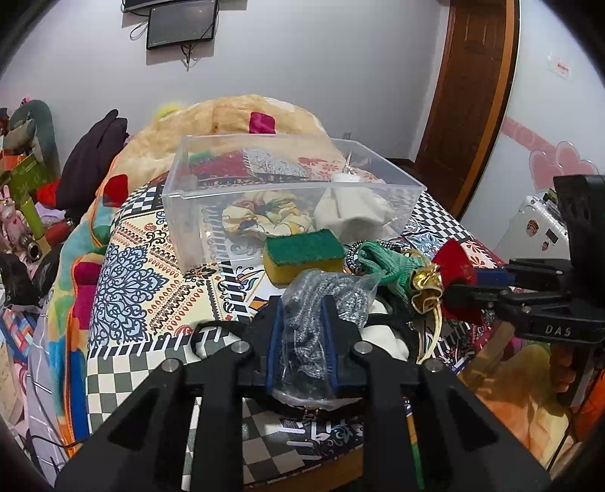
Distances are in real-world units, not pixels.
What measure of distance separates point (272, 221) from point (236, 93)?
1430 millimetres

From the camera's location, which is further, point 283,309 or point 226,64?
point 226,64

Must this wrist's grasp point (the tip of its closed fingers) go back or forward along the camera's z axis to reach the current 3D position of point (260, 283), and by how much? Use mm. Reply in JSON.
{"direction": "forward", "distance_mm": 59}

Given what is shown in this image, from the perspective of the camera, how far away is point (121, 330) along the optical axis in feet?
0.415

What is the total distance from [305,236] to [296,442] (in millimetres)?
157

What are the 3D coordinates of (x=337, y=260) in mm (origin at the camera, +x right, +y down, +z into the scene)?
(28, 13, 187)

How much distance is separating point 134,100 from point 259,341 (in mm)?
1587

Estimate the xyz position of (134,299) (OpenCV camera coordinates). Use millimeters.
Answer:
(-139, 46, 150)

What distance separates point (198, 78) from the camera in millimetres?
1029

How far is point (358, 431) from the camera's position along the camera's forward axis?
0.104 meters

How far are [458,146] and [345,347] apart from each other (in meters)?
2.167

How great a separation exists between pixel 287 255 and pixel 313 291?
0.192 ft

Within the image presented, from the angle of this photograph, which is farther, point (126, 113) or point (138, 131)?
point (138, 131)

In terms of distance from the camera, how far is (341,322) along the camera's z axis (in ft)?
0.307

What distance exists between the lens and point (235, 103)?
2.021 ft

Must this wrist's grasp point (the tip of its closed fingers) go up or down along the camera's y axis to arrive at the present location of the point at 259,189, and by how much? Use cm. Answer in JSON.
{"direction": "up", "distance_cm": 7.4}

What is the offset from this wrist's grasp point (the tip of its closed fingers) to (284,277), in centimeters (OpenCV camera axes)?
(-1.5, -0.9, 5.2)

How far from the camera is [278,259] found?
0.175 m

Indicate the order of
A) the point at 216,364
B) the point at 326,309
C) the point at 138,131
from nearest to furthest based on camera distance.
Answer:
1. the point at 216,364
2. the point at 326,309
3. the point at 138,131

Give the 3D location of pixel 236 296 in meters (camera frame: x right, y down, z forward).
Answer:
(-0.053, 0.041, 0.175)

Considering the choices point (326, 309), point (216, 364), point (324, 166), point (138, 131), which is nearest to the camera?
point (216, 364)

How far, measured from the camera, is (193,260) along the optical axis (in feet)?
0.592

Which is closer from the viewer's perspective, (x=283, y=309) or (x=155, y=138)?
(x=283, y=309)

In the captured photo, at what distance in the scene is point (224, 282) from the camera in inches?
7.25

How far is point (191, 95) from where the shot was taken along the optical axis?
42.78 inches

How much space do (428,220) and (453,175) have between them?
1.836m

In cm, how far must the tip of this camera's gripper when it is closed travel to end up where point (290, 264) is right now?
5.0
